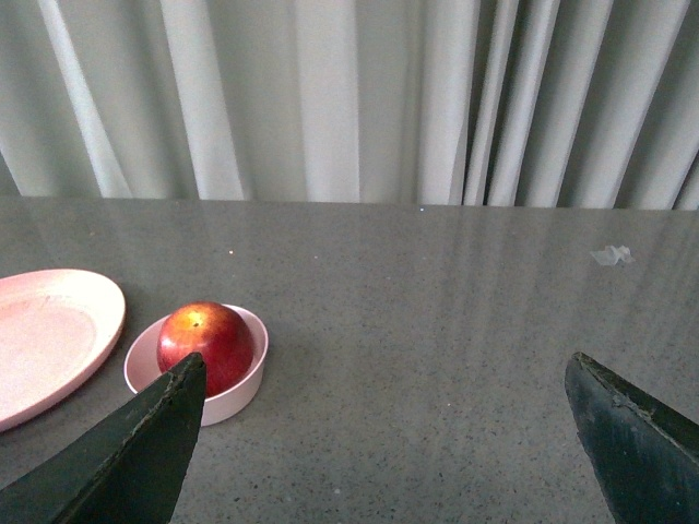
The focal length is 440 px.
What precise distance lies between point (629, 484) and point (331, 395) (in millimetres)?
322

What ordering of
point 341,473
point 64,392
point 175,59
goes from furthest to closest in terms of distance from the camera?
point 175,59
point 64,392
point 341,473

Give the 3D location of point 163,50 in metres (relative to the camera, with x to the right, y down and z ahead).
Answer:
(-0.270, -0.314, 0.625)

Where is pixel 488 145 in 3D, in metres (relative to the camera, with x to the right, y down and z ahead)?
(0.209, -0.183, 0.652)

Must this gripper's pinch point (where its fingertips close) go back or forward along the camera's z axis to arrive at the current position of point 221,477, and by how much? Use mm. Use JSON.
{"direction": "forward", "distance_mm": 221}

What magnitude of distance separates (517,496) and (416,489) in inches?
2.83

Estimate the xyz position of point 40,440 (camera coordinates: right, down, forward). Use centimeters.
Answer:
(-25.0, 14.0, 34.8)

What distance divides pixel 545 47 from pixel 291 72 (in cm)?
34.5

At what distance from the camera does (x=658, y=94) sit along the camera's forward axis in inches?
24.19

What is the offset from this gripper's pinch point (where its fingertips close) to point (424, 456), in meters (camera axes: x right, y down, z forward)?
(0.050, 0.125, 0.236)

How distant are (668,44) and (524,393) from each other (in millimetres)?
495

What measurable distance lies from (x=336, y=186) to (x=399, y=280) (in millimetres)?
241

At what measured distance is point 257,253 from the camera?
1.938 feet

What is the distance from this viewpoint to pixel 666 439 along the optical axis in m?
0.071

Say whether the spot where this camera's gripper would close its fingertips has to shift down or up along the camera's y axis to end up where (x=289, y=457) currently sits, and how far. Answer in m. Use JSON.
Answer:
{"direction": "down", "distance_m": 0.125}

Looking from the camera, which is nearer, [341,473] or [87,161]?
[341,473]

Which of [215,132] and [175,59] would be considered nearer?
[175,59]

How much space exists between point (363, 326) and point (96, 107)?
0.527 m

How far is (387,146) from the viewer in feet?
2.218

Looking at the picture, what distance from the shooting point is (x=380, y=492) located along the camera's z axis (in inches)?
12.28

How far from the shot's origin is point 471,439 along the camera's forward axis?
0.349 m

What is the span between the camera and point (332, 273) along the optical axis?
55.0 cm

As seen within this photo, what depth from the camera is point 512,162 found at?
0.661m

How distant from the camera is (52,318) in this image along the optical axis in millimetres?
472

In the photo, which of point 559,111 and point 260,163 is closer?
point 559,111

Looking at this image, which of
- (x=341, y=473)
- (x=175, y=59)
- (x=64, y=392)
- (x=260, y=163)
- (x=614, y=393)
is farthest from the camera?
(x=260, y=163)

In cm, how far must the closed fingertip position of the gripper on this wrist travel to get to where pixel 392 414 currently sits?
29.0
